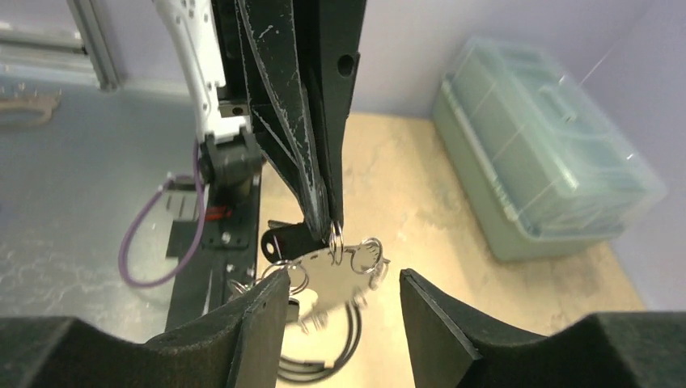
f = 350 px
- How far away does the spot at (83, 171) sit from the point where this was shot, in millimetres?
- approximately 563 mm
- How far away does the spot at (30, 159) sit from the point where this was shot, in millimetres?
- approximately 555 mm
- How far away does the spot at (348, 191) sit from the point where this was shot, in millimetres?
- approximately 663 mm
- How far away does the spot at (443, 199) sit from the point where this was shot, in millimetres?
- approximately 702 mm
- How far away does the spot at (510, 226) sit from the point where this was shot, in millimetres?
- approximately 571 mm
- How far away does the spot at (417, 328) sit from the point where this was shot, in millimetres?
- approximately 109 mm
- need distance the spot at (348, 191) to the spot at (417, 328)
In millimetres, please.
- approximately 557 mm
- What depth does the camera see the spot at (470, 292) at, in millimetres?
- approximately 590 mm
